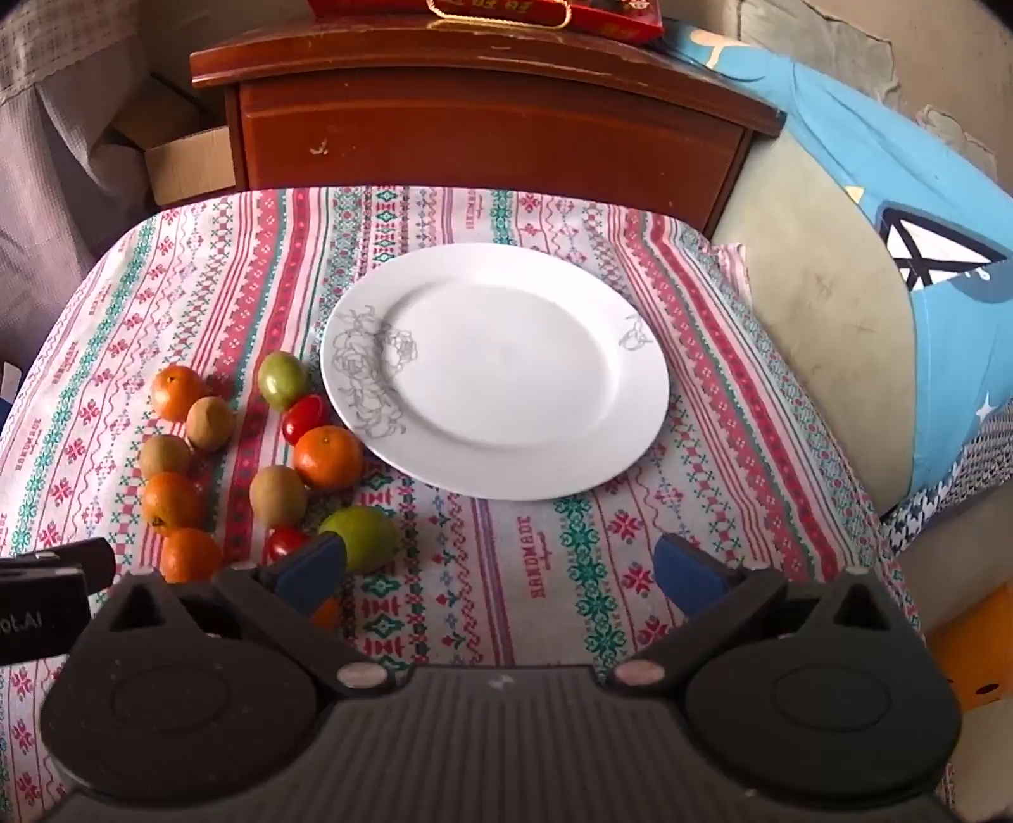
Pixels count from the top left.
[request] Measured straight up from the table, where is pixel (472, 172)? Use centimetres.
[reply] 4 cm.
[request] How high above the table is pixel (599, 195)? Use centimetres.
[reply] 3 cm.
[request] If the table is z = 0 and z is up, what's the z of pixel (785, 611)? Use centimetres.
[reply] 13 cm.
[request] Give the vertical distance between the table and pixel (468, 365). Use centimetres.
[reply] 0 cm.
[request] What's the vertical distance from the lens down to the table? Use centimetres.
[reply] 20 cm.
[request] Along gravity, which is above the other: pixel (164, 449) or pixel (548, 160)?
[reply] Pixel (548, 160).
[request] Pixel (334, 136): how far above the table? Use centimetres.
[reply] 8 cm.
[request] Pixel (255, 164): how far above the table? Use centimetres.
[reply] 6 cm.
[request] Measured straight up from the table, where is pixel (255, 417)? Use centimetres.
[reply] 0 cm.
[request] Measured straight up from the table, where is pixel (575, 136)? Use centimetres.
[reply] 8 cm.
